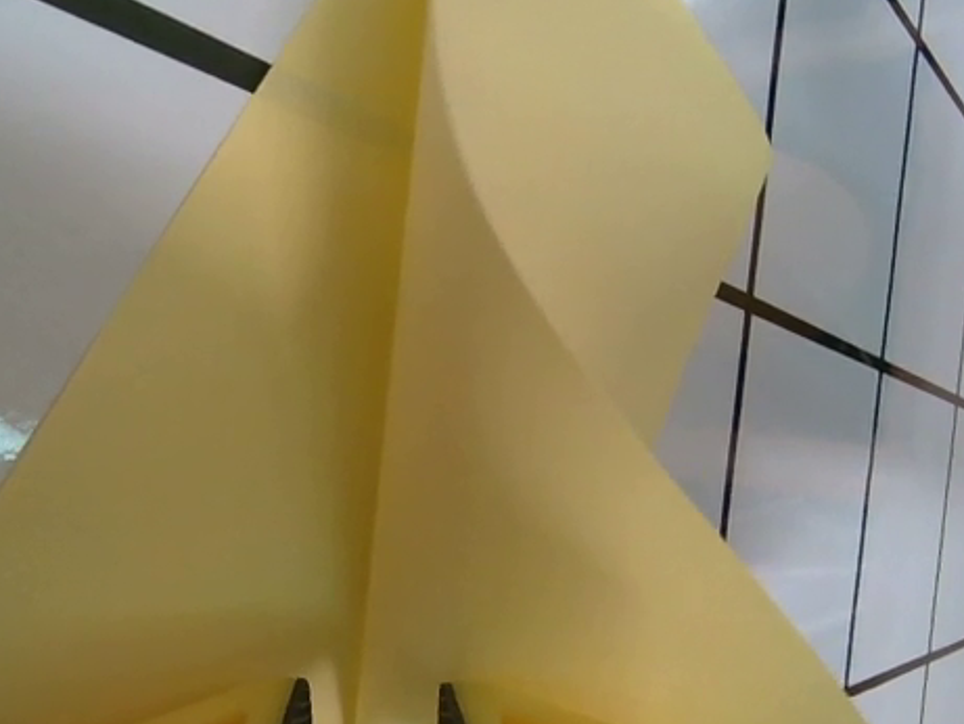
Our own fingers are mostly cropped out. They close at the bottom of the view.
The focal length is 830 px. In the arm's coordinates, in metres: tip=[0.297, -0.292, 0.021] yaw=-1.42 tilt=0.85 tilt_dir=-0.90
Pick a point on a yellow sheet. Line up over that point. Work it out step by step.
Yellow sheet: pixel (212, 522)
Going straight down, the gripper lands at: (312, 690)
Offset right in the picture ≈ -0.014 m
Offset up in the picture ≈ 0.022 m
Picture right, in the arm's axes = (cos(yaw), sin(yaw)) = (cos(-1.42), sin(-1.42)) = (0.150, -0.989)
Picture up, in the arm's axes = (-sin(yaw), cos(yaw)) = (0.989, 0.150)
Move = offset right × picture right + offset up × picture up = -0.014 × (0.150, -0.989) + 0.022 × (0.989, 0.150) = (0.020, 0.017) m
Goal = tip + move = (0.297, -0.292) + (0.020, 0.017) = (0.317, -0.275) m
Length of the move = √(0.020² + 0.017²) = 0.026 m
Lined up to begin with (within 0.02 m)? 0.026 ≥ 0.02, so no
